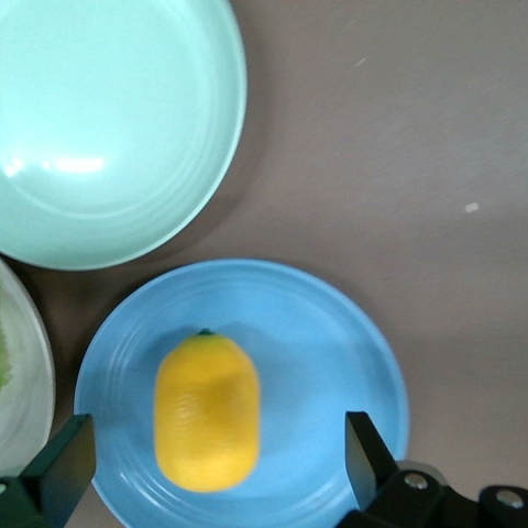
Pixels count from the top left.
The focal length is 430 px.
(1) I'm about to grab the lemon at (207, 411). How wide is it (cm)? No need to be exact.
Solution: roughly 6 centimeters
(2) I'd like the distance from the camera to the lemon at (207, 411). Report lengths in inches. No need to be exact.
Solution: Somewhere near 9 inches.
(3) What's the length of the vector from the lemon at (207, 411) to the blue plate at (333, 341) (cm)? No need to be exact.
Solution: roughly 9 centimeters
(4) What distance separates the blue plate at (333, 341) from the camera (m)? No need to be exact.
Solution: 0.25 meters from the camera.
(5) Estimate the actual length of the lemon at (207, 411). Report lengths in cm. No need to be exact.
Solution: Approximately 8 centimeters.
